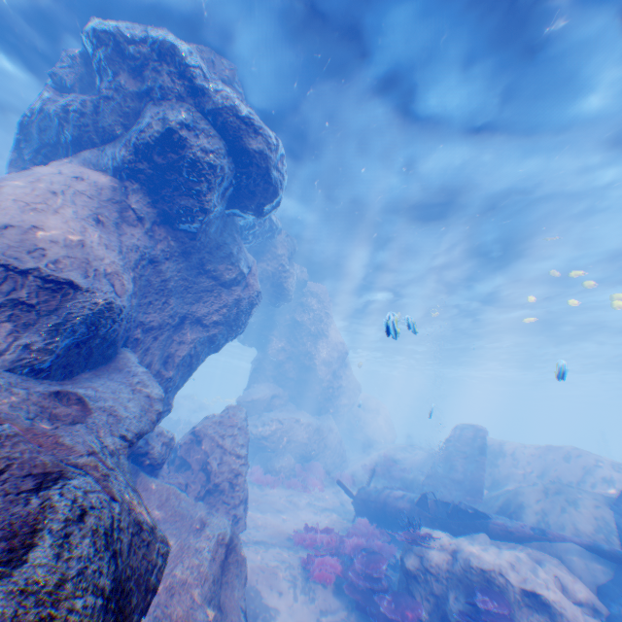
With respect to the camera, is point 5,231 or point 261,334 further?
point 261,334

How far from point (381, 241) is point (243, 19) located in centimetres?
1115

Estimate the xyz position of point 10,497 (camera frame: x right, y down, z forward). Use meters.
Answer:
(-1.82, 1.13, 1.88)

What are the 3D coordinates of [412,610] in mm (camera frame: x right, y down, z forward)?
(2300, 6790, 7043)

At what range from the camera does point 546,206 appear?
516 inches

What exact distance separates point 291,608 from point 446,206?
14.9 m

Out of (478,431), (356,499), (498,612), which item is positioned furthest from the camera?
(478,431)

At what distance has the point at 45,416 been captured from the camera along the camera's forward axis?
3.60 meters

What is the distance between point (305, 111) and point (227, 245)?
509cm

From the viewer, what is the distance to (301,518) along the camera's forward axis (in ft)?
43.1

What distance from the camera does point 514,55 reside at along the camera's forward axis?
8070 millimetres

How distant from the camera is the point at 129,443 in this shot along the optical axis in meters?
4.52

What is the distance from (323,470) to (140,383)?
16320 millimetres

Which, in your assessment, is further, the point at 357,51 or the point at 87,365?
the point at 357,51

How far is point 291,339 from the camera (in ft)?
73.2

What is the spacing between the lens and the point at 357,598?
787 cm

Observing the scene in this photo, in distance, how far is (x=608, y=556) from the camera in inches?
297

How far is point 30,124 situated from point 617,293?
78.6ft

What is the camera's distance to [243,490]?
9609 mm

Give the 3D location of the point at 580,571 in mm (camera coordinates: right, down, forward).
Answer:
(6521, 6309, 7520)

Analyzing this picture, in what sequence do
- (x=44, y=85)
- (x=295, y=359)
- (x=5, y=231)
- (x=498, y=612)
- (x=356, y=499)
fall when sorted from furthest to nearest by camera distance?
(x=295, y=359) → (x=356, y=499) → (x=44, y=85) → (x=498, y=612) → (x=5, y=231)

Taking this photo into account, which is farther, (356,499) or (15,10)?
(356,499)

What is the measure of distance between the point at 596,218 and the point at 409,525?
48.1ft
